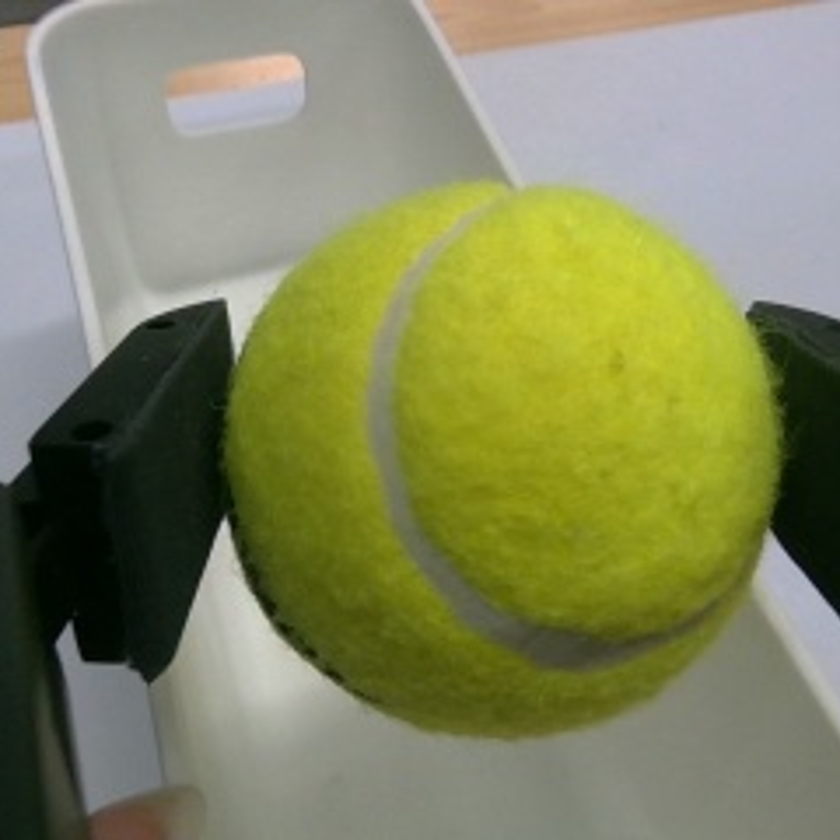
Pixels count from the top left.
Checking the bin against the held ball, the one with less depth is the held ball.
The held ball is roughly 0.053 metres across.
